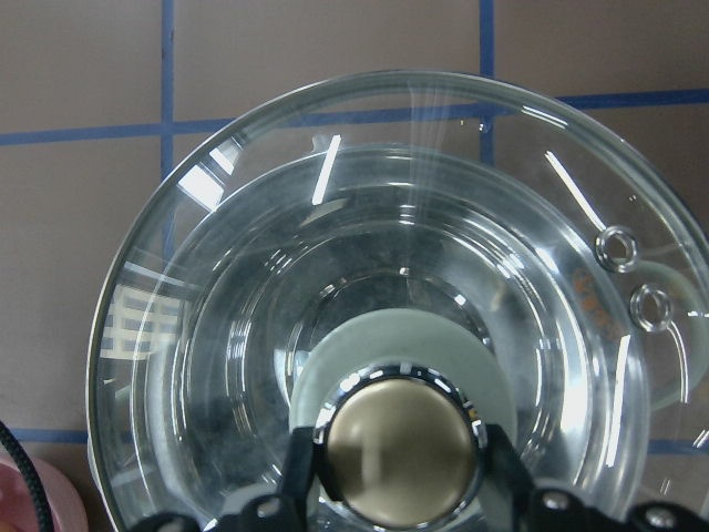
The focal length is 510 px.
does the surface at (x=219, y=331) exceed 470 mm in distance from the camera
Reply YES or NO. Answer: NO
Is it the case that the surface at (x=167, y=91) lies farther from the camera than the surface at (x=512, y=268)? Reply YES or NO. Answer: YES
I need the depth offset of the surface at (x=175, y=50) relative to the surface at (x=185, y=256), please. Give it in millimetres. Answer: 183
